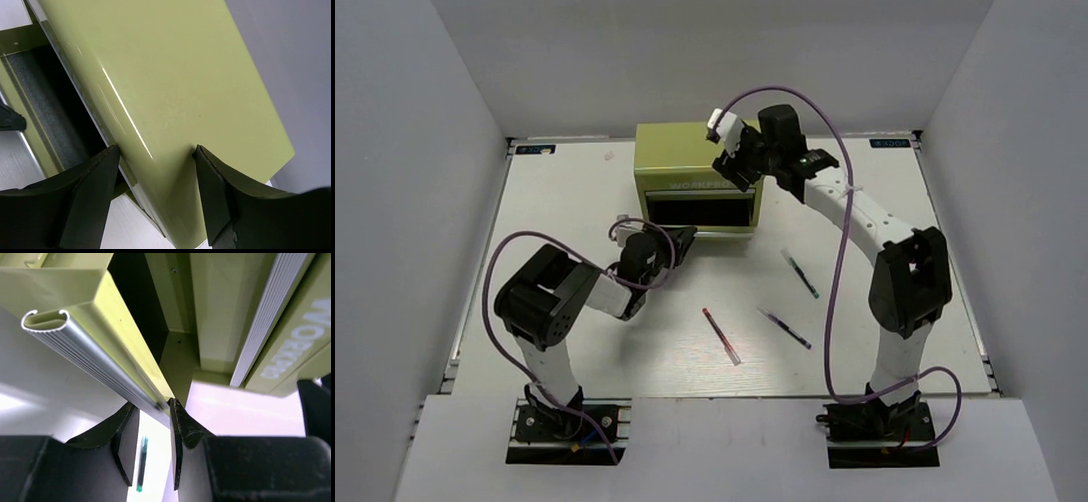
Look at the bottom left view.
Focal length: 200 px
What's the camera's distance to the ribbed aluminium drawer handle near (78,351)?
62 mm from the camera.
Range to the spot at (214,270)?
The spot at (214,270) sits about 119 mm away.
Estimate the camera's range to the spot at (130,271).
Its depth is about 175 mm.
